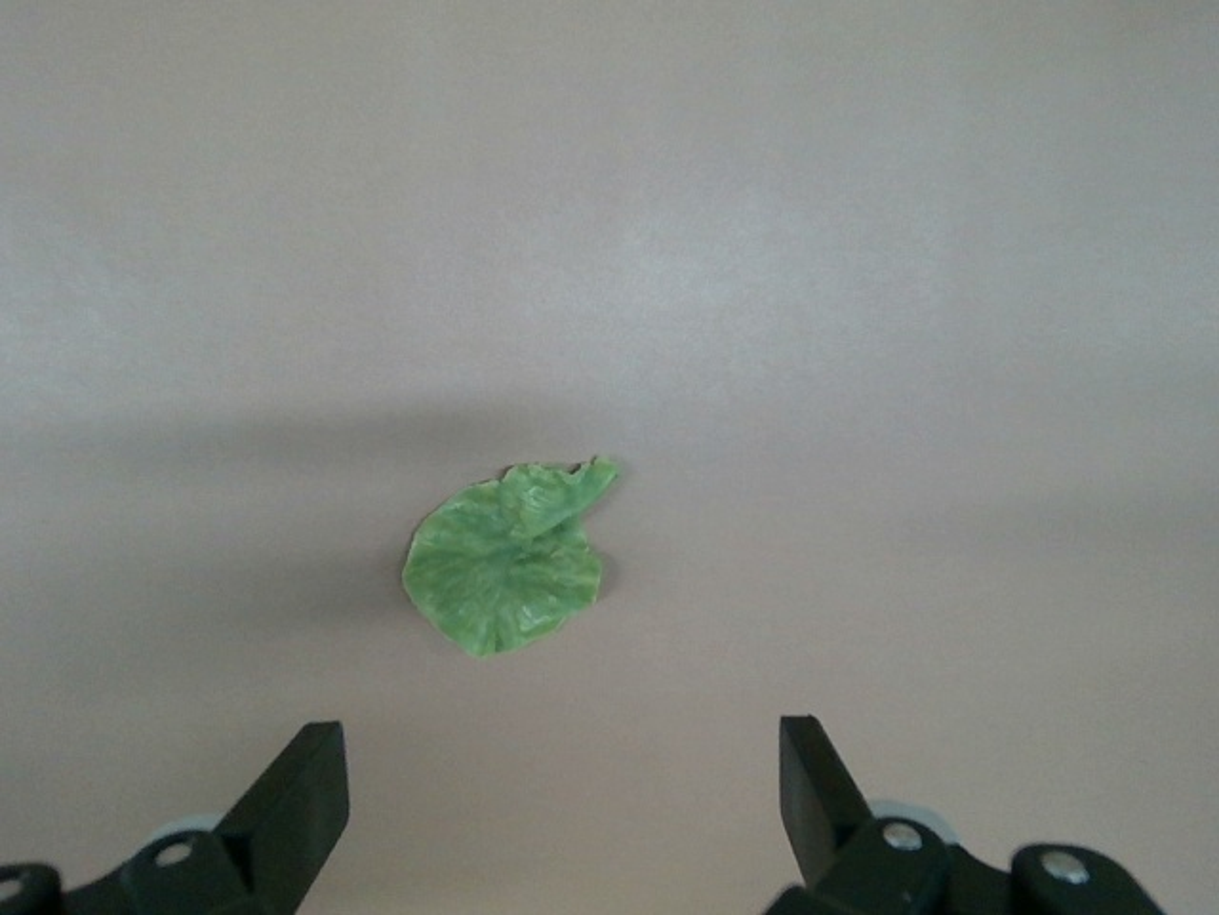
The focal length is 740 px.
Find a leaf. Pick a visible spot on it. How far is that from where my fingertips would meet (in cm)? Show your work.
Where the fingertips would meet: pixel (565, 729), depth ≈ 16.4 cm
Leaf: pixel (501, 563), depth ≈ 44.6 cm
Forward = object depth - fingertip depth = 44.6 - 16.4 = 28.2 cm
Right of the fingertips ≈ -5.7 cm
Down from the fingertips ≈ 0.2 cm
Total distance = √(forward² + right² + down²) = √(28.2² + (-5.7)² + 0.2²) = 28.8 cm
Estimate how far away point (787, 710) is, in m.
0.474
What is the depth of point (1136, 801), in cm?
50.3
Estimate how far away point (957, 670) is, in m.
0.479
